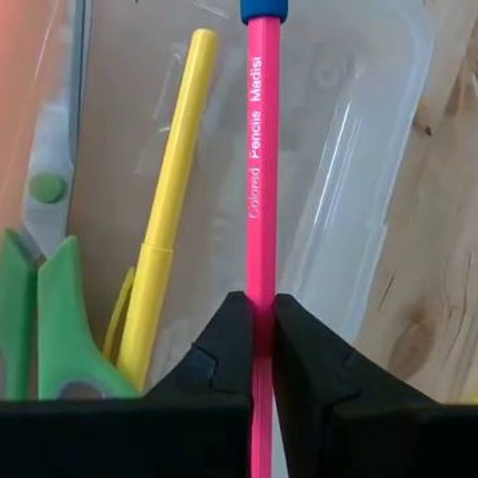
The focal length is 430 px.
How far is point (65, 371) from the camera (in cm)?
14.2
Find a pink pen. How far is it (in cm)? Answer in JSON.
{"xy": [259, 88], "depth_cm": 9.3}
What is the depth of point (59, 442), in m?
0.034
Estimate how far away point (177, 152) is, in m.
0.150
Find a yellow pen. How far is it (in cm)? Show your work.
Position in the image: (156, 250)
Edges: (129, 378), (206, 30)
Apparent size = sqrt((206 - 129)**2 + (378 - 30)**2) = 356 px
Real size ~ 12.3 cm
Distance from the camera = focal length * real size / apparent size = 430 * 12.3 / 356 = 14.9 cm
